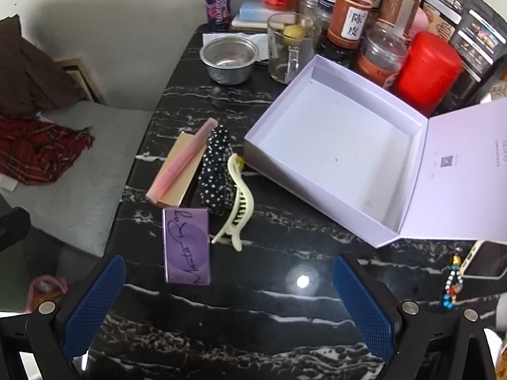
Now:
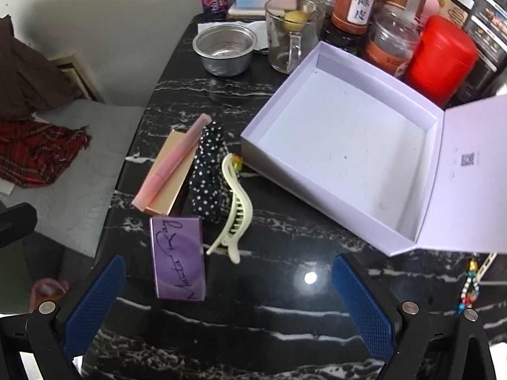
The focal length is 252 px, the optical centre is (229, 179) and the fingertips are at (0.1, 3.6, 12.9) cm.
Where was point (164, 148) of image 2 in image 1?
[174, 148]
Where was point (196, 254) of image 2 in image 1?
[204, 242]
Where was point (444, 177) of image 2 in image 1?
[424, 177]
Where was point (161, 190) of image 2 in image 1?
[172, 184]
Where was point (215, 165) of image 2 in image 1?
[221, 163]
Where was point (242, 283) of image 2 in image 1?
[243, 270]
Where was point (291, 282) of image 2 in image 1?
[287, 270]
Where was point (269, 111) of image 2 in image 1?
[269, 117]
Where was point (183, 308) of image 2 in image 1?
[189, 292]
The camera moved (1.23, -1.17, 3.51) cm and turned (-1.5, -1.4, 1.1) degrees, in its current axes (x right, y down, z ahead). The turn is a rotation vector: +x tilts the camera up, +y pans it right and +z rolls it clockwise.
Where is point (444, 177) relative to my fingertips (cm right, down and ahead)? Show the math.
Same point in image 1: (424, 177)
Lens distortion: too large to triangulate
Depth ≈ 20.7 cm
Right of the camera ≈ 24.3 cm
Down from the camera ≈ -0.2 cm
From the fingertips = (right, down, depth) - fingertips = (24.3, -0.2, 20.7) - (0.1, 3.6, 12.9) = (24.2, -3.8, 7.8) cm
Between the fingers? no
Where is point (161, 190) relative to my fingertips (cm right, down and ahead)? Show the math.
Same point in image 1: (172, 184)
Lens distortion: too large to triangulate
Depth ≈ 26.4 cm
Right of the camera ≈ -7.3 cm
Down from the camera ≈ 1.2 cm
From the fingertips = (right, down, depth) - fingertips = (-7.3, 1.2, 26.4) - (0.1, 3.6, 12.9) = (-7.4, -2.4, 13.5) cm
Between the fingers? no
